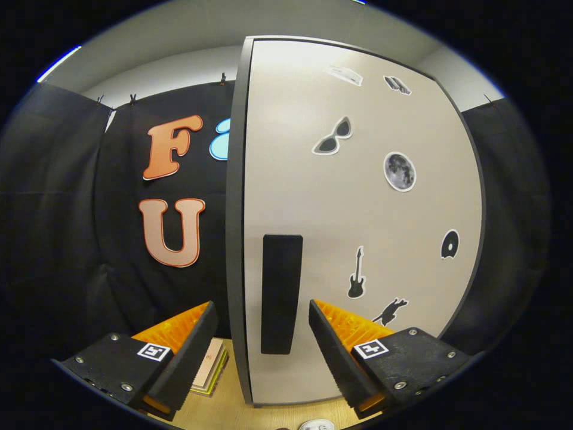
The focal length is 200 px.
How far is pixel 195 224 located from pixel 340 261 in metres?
0.634

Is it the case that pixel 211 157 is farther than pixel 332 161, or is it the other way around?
pixel 211 157

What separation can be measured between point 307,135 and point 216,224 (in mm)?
584

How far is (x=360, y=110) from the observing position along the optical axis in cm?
17.7

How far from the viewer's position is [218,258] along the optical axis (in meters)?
0.672

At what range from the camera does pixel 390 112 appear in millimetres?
179

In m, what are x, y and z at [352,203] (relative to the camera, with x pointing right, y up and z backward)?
(0.063, 0.012, -0.178)

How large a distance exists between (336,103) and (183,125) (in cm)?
76.6

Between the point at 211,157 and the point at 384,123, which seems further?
the point at 211,157

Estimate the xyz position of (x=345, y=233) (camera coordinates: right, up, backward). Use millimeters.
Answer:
(56, -20, -178)

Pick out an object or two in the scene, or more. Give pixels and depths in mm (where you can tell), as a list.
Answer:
- long black rectangular handle [282, 292]
- wooden floor [224, 406]
- round moon [400, 171]: 181 mm
- electric guitar [356, 273]: 179 mm
- vinyl record [449, 243]
- small leaping animal [390, 310]: 182 mm

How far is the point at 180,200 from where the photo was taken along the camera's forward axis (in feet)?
2.215

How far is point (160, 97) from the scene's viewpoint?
0.670 metres

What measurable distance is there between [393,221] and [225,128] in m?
0.728

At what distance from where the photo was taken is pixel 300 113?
0.174 m

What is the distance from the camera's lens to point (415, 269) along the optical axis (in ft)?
0.602

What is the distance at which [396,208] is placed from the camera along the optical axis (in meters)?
0.181
